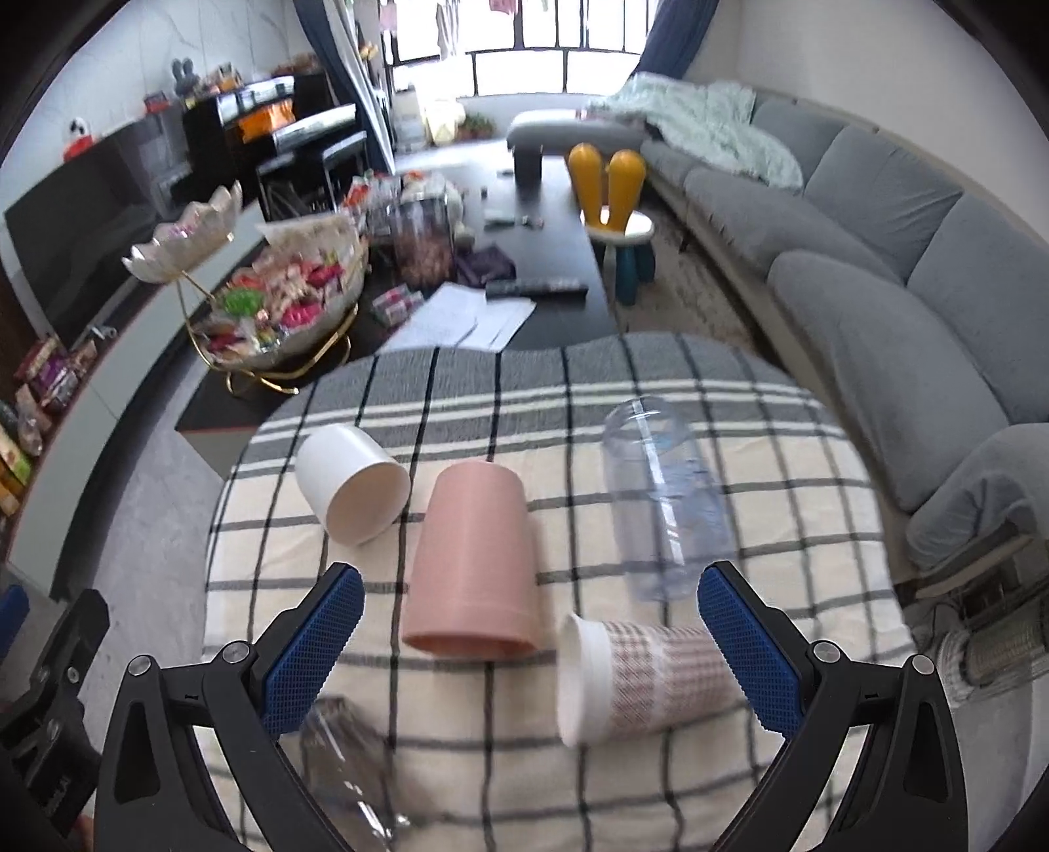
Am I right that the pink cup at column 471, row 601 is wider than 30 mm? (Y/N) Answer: Y
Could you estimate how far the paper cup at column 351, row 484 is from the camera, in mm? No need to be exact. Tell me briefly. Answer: 227 mm from the camera.
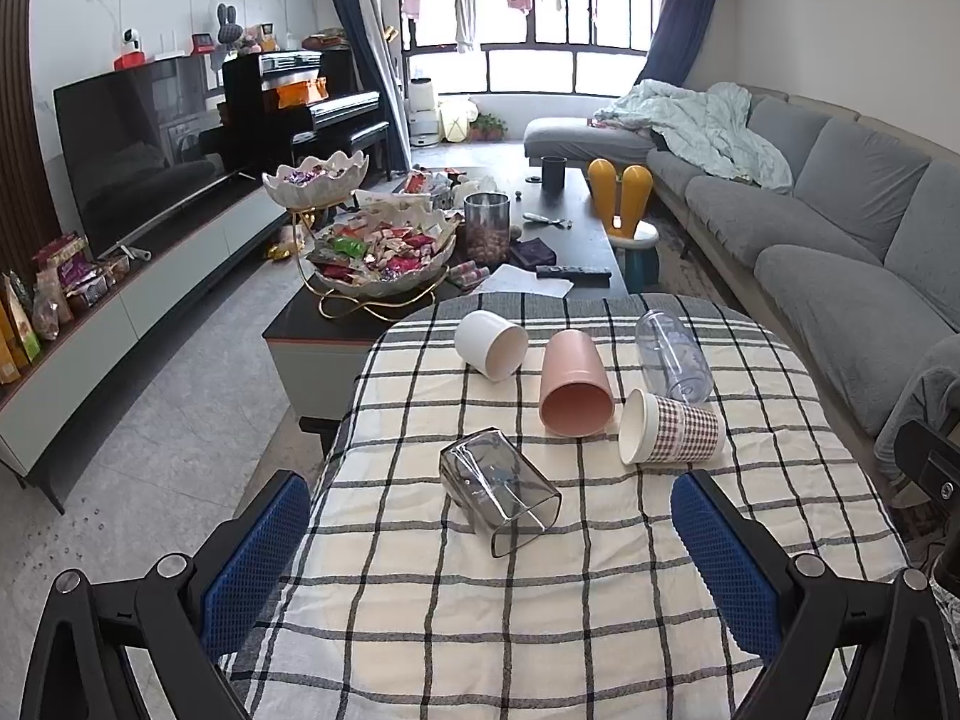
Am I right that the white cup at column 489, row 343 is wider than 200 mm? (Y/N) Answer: N
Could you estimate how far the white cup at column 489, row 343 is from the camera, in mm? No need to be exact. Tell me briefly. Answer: 469 mm from the camera.
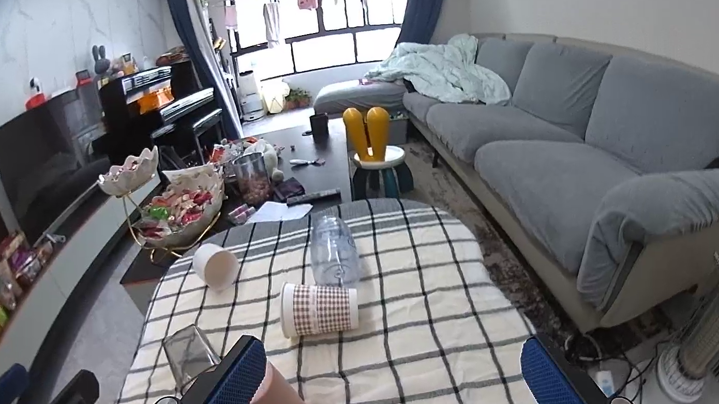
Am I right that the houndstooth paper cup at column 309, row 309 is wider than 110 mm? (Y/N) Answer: N
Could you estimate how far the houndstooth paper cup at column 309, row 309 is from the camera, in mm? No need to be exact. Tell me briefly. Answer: 362 mm from the camera.
